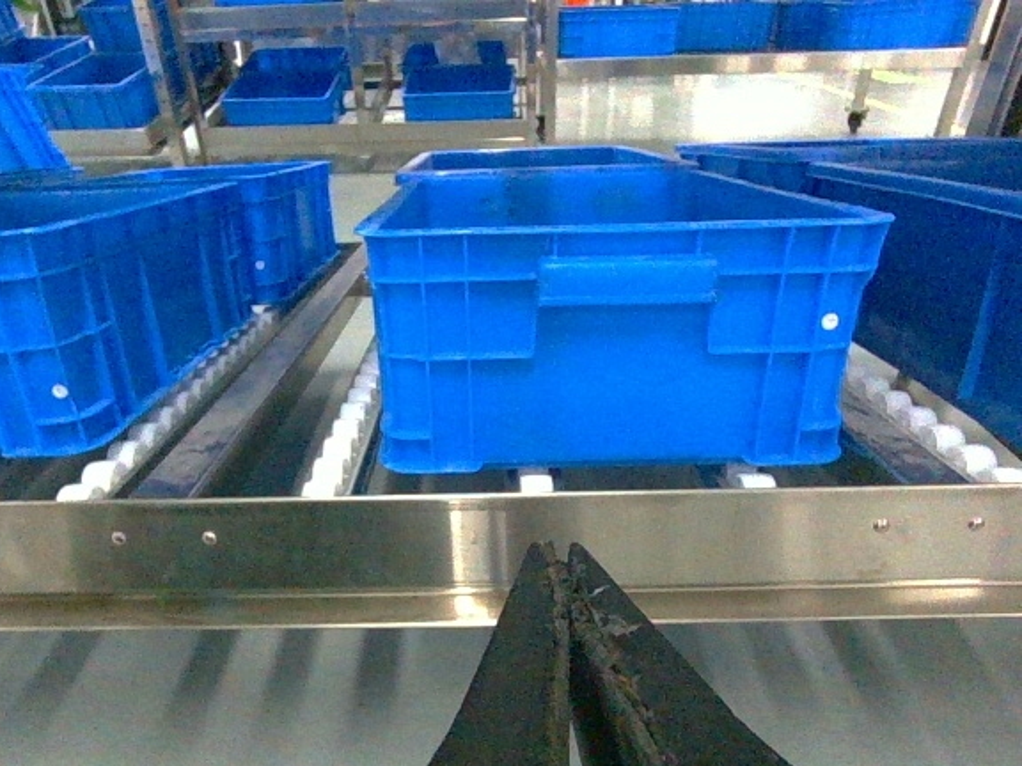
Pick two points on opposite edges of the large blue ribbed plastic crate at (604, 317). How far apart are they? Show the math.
Physical size: about 29.4 cm
Edges: (377, 323), (856, 312)
Apparent size = sqrt((856 - 377)^2 + (323 - 312)^2) = 479 px
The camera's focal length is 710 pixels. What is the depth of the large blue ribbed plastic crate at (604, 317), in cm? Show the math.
Depth = focal length * physical size / apparent size = 710 * 29.4 / 479 = 43.6 cm
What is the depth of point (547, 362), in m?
0.444
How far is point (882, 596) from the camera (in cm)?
43.5
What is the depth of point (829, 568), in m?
0.435
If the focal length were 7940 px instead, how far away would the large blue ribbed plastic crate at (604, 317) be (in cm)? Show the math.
Depth = focal length * physical size / apparent size = 7940 * 29.4 / 479 = 487.3 cm
